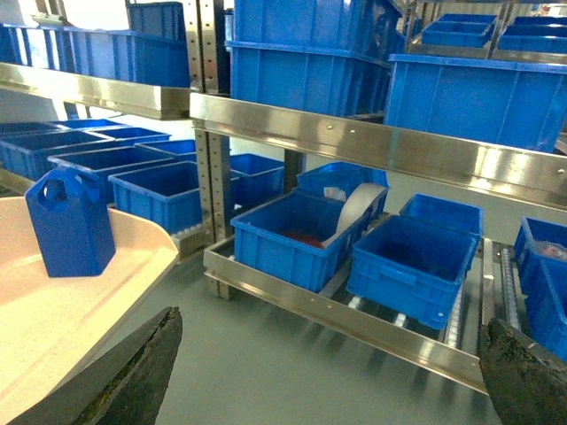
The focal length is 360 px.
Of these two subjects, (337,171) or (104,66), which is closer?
(104,66)

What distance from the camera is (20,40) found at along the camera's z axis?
1.404 metres

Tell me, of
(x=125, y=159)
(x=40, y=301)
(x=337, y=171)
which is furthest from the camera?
(x=125, y=159)

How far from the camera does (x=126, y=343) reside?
8.4 cm

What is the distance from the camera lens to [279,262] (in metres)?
1.123

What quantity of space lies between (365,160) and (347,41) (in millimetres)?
276

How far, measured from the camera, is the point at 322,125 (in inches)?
33.12

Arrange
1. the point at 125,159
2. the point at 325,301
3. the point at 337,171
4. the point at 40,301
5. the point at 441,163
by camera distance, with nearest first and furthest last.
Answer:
the point at 40,301, the point at 441,163, the point at 325,301, the point at 337,171, the point at 125,159

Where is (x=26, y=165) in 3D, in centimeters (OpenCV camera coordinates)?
(-134.8, -26.9, 178.0)

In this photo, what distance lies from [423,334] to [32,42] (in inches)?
70.12

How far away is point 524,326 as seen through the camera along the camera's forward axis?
3.838 feet

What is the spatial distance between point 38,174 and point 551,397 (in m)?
2.144

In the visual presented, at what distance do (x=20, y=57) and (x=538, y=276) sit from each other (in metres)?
2.115

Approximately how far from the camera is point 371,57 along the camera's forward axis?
0.917m

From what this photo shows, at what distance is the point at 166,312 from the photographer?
98 mm

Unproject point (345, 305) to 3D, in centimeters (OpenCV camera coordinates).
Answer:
(15.7, 25.8, 103.7)

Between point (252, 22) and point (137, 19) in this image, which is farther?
point (137, 19)

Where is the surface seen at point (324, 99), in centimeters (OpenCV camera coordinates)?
(8.0, -28.6, 85.2)

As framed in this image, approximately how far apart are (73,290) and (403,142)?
0.676 metres

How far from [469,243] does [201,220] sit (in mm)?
1035

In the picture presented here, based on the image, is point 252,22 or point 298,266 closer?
point 252,22

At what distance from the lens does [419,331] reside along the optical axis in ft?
3.484

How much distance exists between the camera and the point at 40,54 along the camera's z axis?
136.1 centimetres
